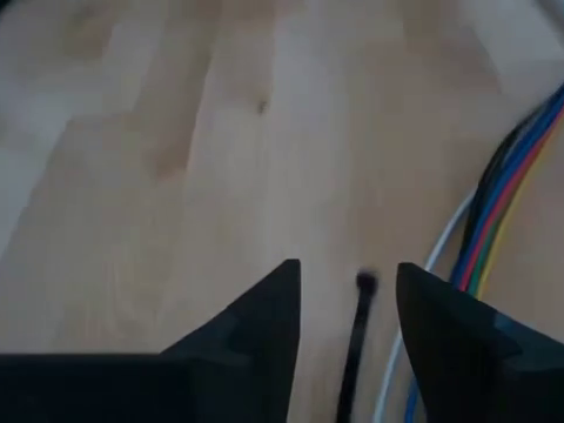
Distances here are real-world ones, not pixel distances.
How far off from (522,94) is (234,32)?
0.190 metres

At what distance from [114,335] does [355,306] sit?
3.80 inches

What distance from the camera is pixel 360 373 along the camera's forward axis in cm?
13.1

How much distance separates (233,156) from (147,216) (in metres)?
0.052

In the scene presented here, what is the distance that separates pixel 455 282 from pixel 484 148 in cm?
7.4

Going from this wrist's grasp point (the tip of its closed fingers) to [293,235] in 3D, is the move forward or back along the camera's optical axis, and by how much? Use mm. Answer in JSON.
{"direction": "forward", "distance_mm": 60}

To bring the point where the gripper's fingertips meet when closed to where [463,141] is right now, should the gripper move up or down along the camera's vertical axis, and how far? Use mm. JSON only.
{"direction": "up", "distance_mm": 53}

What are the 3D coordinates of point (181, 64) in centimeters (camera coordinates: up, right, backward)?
(9.8, -6.6, -26.0)

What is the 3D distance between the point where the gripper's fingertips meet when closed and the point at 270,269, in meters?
0.059

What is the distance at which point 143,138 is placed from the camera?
8.79 inches

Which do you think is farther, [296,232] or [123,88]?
[123,88]

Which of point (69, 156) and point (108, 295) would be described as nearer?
point (108, 295)

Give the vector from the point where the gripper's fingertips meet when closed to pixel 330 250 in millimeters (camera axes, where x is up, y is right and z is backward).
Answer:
(3, 2, -53)

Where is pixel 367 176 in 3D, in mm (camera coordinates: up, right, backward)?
(16, 41, -179)

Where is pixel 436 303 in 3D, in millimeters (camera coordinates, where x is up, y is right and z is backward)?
(-19, 32, -76)

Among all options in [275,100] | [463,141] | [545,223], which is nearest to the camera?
[545,223]

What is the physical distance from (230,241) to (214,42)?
163 mm

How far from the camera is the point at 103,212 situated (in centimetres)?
19.7

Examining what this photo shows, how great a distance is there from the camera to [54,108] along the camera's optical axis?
0.255 m

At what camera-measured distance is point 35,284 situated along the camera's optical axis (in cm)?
17.9

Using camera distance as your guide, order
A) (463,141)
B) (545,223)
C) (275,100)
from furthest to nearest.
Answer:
(275,100) → (463,141) → (545,223)

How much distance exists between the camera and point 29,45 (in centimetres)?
31.0

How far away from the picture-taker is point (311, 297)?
15.1 cm

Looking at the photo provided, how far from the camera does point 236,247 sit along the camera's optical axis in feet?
0.559

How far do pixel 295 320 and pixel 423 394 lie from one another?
0.111 feet

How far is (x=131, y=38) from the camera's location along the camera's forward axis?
0.290 meters
